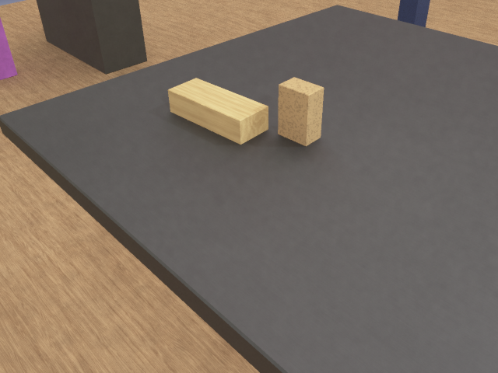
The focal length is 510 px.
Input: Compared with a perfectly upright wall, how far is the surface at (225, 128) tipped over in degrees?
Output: 0
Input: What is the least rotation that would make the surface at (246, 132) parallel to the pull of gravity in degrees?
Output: 0
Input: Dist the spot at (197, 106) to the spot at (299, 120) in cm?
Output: 14.0
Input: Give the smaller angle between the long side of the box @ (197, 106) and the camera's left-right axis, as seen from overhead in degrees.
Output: 43
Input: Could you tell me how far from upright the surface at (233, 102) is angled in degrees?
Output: 90
